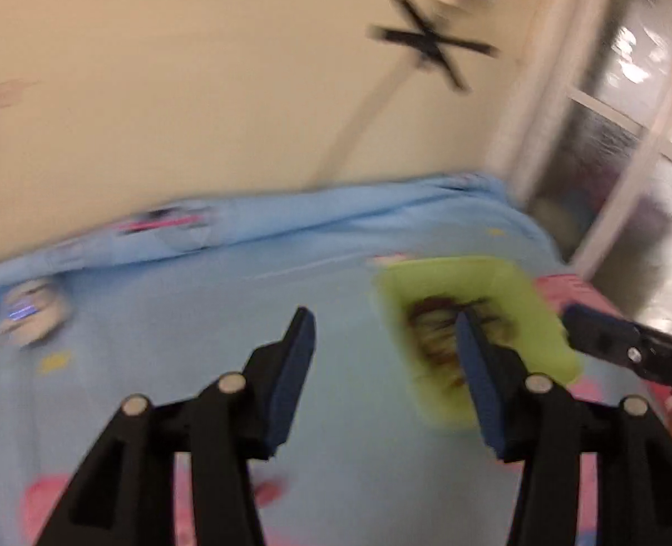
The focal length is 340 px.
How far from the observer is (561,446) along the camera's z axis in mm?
53

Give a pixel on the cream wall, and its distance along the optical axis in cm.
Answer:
[156, 52], 23.5 cm

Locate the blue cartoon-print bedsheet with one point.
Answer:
(167,330)

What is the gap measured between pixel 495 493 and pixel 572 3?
0.707 metres

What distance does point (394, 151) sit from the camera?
18.36 inches

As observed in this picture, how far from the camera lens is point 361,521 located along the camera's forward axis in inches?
7.72

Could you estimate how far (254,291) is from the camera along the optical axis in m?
0.341

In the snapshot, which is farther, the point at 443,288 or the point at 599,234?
the point at 599,234

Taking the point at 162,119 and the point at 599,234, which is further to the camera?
the point at 599,234

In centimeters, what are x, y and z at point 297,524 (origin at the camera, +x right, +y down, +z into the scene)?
(-3.3, 17.3, 18.9)

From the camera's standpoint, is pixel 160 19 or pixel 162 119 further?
pixel 162 119

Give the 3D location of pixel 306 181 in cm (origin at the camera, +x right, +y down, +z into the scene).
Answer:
(-3.9, -11.6, 42.8)

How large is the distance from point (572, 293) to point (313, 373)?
0.368 m

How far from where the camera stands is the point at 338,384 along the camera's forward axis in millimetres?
281

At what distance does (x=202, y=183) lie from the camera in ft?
1.170

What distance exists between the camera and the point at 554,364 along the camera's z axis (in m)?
0.277

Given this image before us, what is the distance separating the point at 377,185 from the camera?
1.515 feet

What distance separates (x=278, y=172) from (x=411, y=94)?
0.684ft

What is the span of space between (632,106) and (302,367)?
2.056 ft
